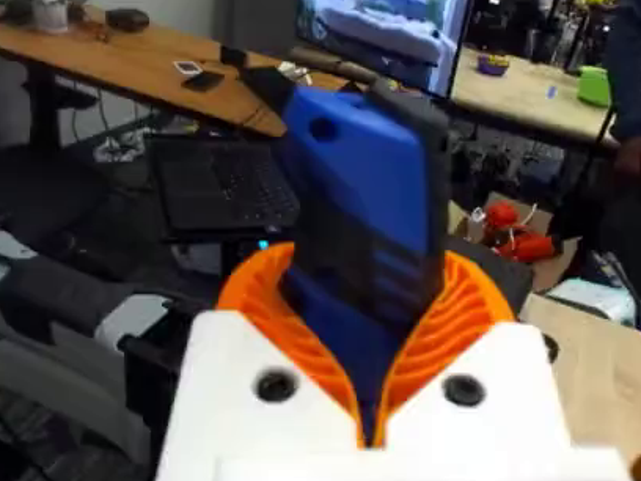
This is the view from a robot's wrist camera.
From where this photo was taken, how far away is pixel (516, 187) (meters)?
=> I'd say 3.279 meters.
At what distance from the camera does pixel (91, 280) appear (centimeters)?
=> About 44.1 centimeters.
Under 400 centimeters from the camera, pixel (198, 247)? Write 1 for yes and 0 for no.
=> 1
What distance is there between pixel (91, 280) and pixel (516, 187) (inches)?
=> The distance is about 123.7 inches.
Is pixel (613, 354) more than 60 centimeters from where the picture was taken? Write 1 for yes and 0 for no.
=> 1
